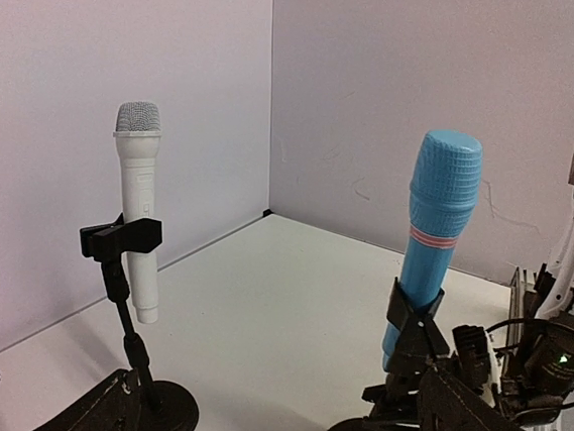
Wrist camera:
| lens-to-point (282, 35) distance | 88.1 centimeters |
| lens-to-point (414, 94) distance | 74.5 centimeters |
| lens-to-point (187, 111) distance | 72.9 centimeters |
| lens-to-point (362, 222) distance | 92.7 centimeters |
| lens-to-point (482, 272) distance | 76.7 centimeters |
